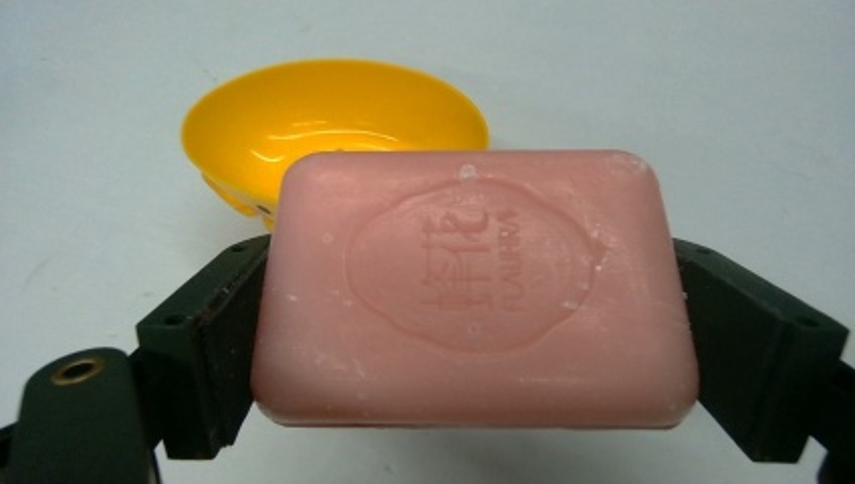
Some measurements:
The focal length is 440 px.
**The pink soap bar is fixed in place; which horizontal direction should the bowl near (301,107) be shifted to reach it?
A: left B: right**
B: right

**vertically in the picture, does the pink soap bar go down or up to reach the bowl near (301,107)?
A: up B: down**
A: up

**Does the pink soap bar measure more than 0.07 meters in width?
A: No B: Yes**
A: No

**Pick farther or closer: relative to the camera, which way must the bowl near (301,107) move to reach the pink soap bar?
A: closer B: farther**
A: closer

